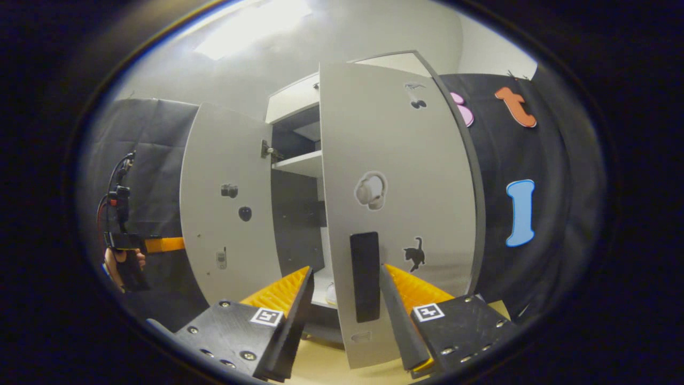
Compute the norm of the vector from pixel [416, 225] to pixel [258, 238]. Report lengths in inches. 17.7
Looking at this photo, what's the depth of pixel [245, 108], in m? 0.474
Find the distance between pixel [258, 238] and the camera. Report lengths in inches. 18.5
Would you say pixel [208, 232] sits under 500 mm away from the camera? Yep
